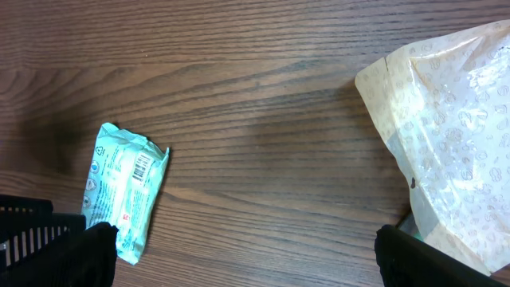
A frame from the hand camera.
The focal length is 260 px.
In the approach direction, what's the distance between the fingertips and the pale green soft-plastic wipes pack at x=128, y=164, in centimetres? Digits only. 15
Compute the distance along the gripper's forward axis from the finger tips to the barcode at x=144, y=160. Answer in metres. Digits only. 0.15
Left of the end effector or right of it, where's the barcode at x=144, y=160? left
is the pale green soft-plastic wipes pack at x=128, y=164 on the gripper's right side no
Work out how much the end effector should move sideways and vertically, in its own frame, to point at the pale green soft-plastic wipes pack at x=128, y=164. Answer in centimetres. 12 left / 5 down
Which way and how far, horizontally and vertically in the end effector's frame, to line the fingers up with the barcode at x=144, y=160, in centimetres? 11 left / 5 down
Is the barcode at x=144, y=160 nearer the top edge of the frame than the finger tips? yes
